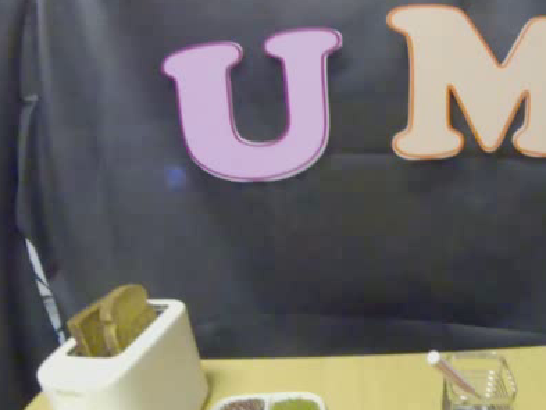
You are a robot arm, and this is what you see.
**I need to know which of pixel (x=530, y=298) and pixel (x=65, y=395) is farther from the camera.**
Pixel (x=530, y=298)

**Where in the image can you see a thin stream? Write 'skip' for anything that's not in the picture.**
skip

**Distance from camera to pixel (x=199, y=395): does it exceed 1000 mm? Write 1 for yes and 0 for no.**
0

